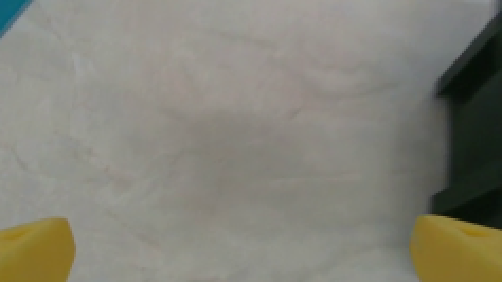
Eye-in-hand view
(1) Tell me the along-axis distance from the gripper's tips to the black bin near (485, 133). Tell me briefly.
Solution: 4 inches or so.
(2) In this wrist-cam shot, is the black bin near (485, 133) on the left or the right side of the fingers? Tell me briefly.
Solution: Easy: right.
